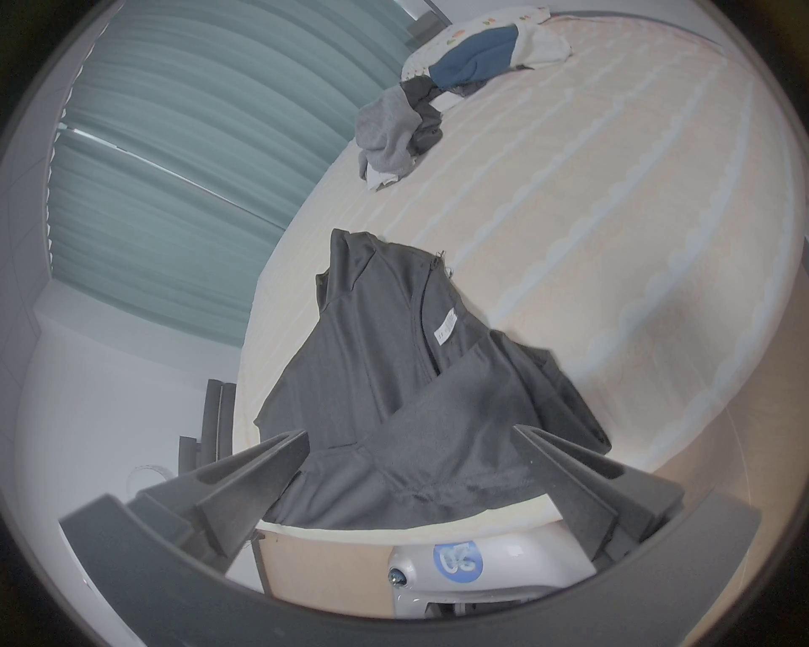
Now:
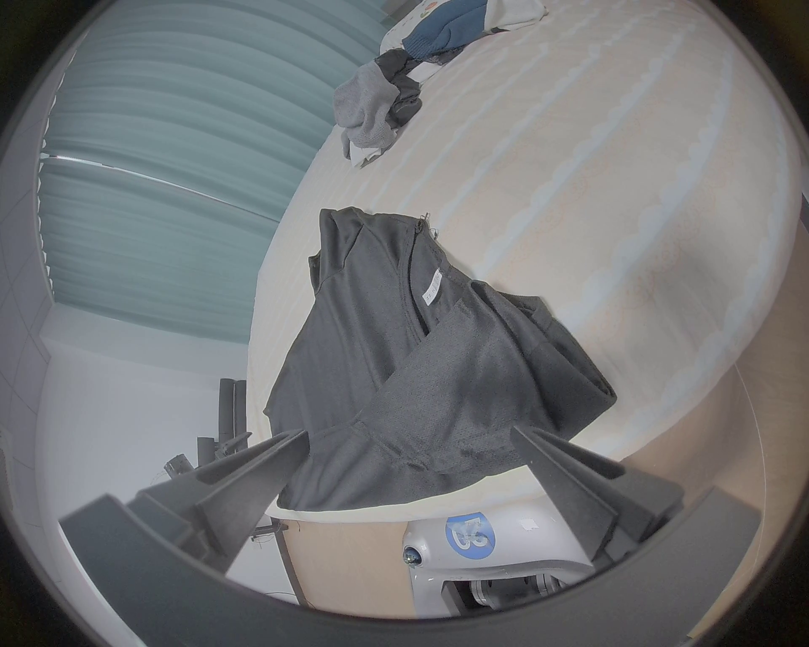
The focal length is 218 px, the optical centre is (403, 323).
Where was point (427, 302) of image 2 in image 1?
[440, 341]
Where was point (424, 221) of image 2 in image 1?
[439, 259]
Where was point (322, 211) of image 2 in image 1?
[335, 231]
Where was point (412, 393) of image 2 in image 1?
[421, 429]
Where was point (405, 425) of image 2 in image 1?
[412, 458]
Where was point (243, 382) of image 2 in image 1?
[232, 386]
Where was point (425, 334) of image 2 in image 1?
[436, 372]
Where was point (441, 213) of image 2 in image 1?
[457, 254]
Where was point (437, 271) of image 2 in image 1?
[452, 311]
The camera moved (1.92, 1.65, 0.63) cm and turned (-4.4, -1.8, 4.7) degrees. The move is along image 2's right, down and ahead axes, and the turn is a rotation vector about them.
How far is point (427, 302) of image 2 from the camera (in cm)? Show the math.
Match in image 1: (440, 341)
Lens distortion: small
Corrected for the turn = (440, 341) rotated by (4.4, 1.8, -4.7) degrees = (448, 321)
Parallax in x = 448 − 427 = 21 px
Pixels from centre = 448 − 403 = 45 px
Depth = (focal length × move right − pixels from centre × move ahead) / parallax = (218 × 1.92 − 45 × 0.63) / 21 = (418.56 − 28.35) / 21 = 390.21 / 21 = 18.6 cm
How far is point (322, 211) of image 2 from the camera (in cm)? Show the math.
Match in image 1: (335, 231)
Lens distortion: too large to triangulate
Estimated depth ≈ 35.9 cm
